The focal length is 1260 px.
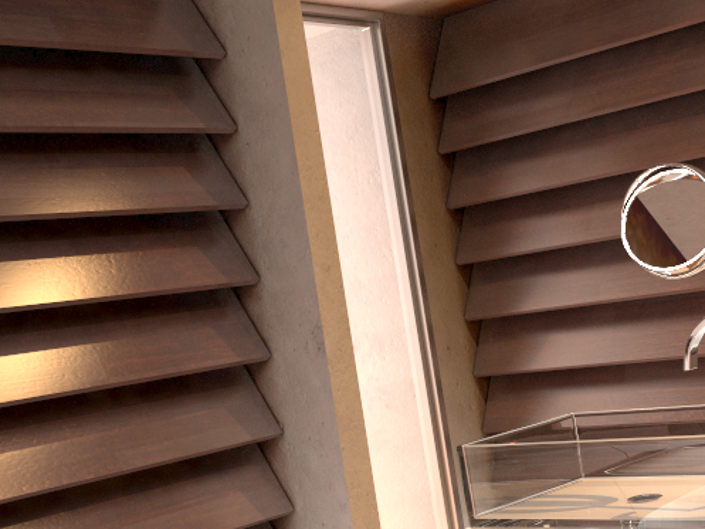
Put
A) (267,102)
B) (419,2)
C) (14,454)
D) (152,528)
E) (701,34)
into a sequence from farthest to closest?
(419,2) > (701,34) > (267,102) > (152,528) > (14,454)

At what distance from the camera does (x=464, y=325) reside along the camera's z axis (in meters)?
4.29

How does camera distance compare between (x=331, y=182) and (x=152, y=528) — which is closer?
(x=152, y=528)

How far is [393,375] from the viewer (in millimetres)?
4014

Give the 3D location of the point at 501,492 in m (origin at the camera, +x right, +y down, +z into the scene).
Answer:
(0.22, 0.34, 1.90)

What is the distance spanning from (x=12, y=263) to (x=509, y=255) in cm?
199

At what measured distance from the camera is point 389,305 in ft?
13.3

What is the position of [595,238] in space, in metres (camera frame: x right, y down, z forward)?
(0.73, -0.08, 3.96)

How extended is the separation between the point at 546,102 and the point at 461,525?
1.38 m

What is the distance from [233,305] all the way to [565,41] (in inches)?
60.0

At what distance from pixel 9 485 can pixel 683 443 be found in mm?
1366

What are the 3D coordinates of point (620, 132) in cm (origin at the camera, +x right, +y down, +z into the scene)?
(81, -40, 396)

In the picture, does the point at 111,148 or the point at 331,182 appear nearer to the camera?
the point at 111,148

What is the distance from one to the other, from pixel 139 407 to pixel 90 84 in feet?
2.46

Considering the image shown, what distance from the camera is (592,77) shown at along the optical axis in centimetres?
400

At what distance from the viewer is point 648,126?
3896 millimetres

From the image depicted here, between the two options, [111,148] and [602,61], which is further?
[602,61]

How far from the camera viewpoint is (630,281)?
392 cm

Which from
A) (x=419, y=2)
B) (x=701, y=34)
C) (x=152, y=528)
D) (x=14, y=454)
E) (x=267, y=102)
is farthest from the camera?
(x=419, y=2)

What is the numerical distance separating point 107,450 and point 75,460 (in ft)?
0.29

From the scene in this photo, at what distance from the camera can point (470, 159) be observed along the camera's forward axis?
432 centimetres

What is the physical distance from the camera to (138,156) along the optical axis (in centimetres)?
294

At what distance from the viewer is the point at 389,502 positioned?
3.91 metres
